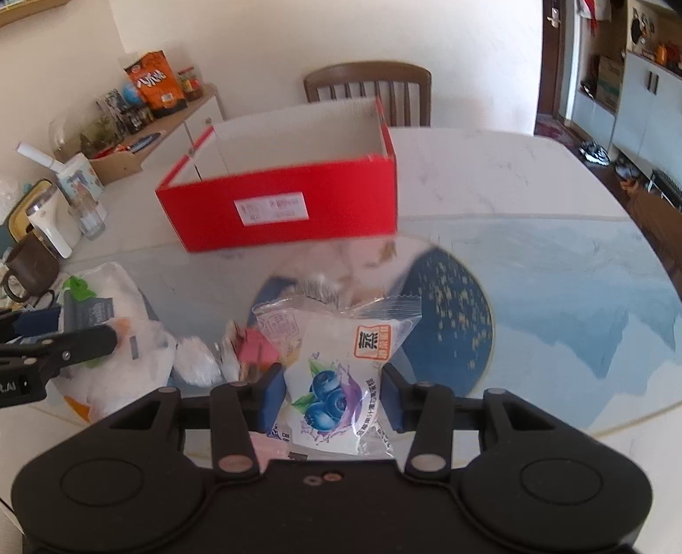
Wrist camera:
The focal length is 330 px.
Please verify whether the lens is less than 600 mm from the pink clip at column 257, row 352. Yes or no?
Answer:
Yes.
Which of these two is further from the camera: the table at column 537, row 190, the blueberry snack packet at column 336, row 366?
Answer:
table
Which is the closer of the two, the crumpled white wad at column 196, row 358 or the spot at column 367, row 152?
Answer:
crumpled white wad at column 196, row 358
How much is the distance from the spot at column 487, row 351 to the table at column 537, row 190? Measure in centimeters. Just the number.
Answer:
30.3
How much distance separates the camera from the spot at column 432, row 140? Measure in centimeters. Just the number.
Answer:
55.5
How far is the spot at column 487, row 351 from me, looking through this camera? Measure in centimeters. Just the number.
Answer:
27.3
